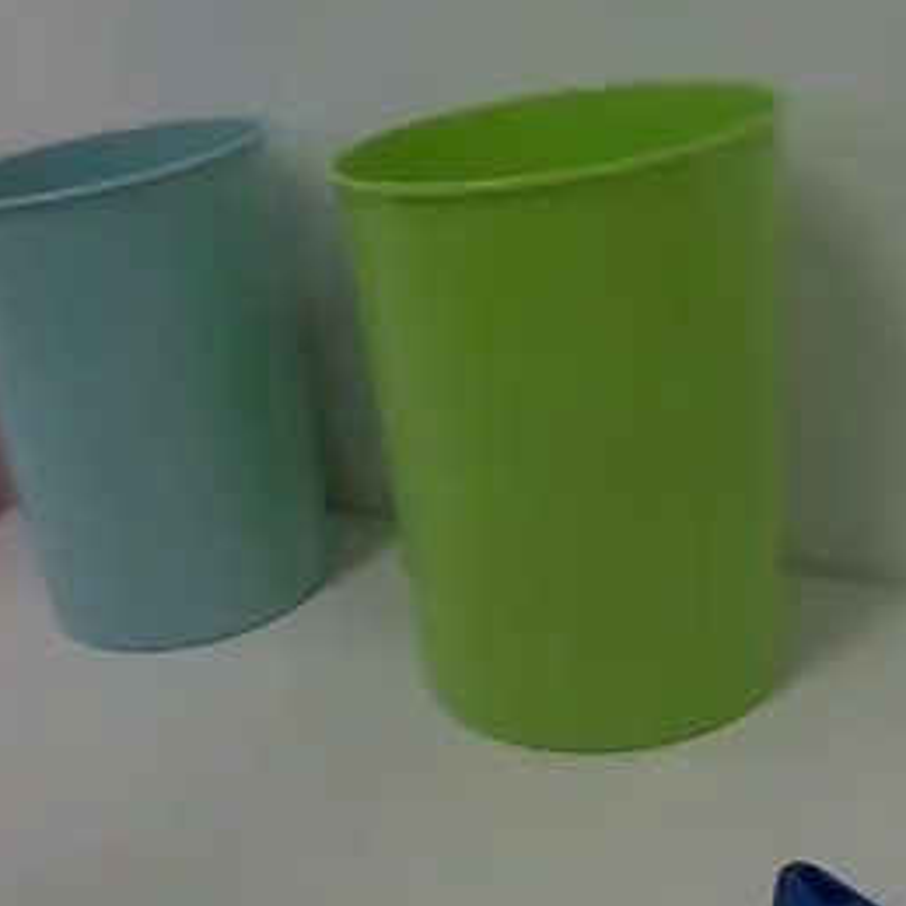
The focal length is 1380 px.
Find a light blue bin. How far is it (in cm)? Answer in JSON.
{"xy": [138, 383], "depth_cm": 60.2}
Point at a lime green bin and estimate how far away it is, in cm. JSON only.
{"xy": [578, 414], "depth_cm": 46.5}
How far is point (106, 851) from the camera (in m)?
0.524
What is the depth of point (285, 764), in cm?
55.6
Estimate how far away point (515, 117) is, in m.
0.562
